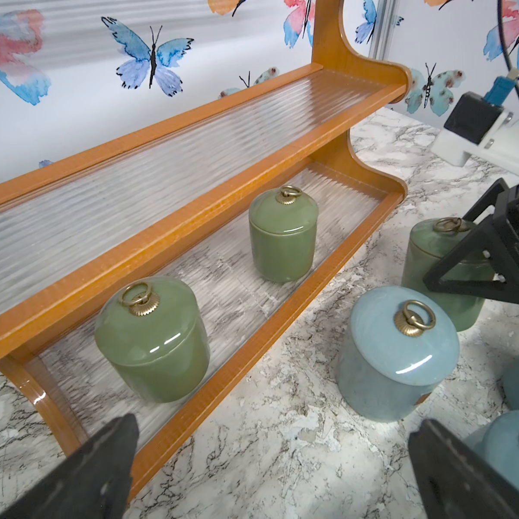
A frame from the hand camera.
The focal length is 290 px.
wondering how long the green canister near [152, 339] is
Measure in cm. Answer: That's around 9.6 centimetres.
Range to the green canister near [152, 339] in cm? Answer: Roughly 20.0 centimetres from the viewpoint.
